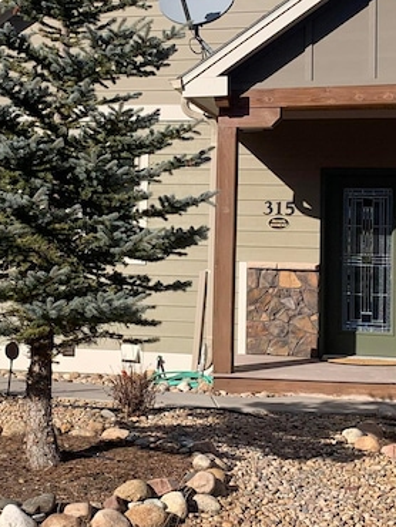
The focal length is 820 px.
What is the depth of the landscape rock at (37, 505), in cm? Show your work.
Endpoints: (22, 504), (56, 504)
Real span ≈ 16.8 cm
Span in the image = 56 - 22 = 34 px
Distance from the camera = focal length · real span / span in the image = 820 · 16.8 / 34 = 405.2 cm
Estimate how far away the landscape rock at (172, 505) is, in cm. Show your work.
Endpoints: (179, 491), (179, 519)
Real span ≈ 14.2 cm
Span in the image = 519 - 491 = 28 px
Distance from the camera = focal length · real span / span in the image = 820 · 14.2 / 28 = 415.9 cm
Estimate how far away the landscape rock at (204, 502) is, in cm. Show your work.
Endpoints: (193, 502), (221, 505)
Real span ≈ 14.2 cm
Span in the image = √((221 - 193)² + (505 - 502)²) = 28 px
Distance from the camera = focal length · real span / span in the image = 820 · 14.2 / 28 = 415.9 cm
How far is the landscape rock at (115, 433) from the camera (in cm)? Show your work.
Endpoints: (100, 434), (131, 436)
Real span ≈ 20.0 cm
Span in the image = √((131 - 100)² + (436 - 434)²) = 31 px
Distance from the camera = focal length · real span / span in the image = 820 · 20.0 / 31 = 529.0 cm
